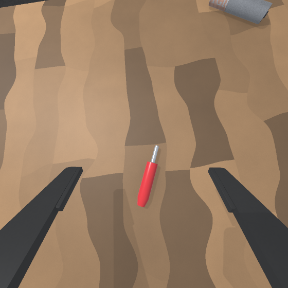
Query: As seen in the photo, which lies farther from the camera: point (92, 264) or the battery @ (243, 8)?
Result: the battery @ (243, 8)
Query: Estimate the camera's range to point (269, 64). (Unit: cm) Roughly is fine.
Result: 15cm
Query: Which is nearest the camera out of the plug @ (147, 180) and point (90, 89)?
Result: the plug @ (147, 180)
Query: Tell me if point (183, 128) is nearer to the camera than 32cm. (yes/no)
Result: yes
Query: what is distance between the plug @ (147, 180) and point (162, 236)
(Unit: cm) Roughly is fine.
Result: 5cm
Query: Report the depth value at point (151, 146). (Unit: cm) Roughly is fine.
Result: 14cm
